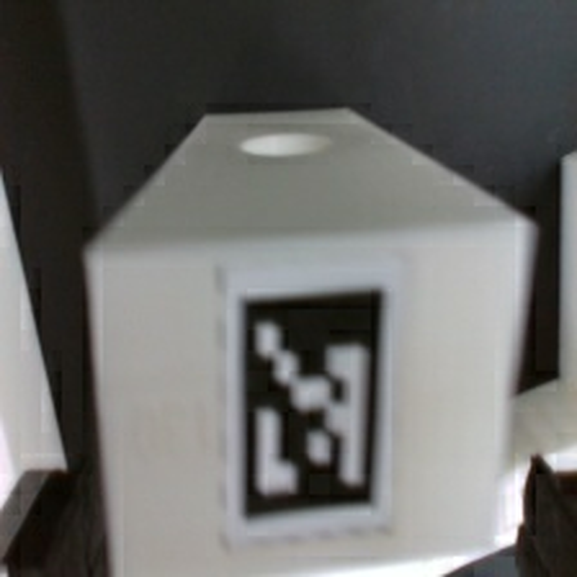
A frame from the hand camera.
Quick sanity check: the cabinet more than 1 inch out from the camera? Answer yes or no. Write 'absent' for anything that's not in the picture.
absent
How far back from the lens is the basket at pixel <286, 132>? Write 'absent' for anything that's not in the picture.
absent
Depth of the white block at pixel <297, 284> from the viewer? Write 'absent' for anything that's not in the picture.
approx. 2.0 inches
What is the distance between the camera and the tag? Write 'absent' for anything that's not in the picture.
approx. 2.2 inches
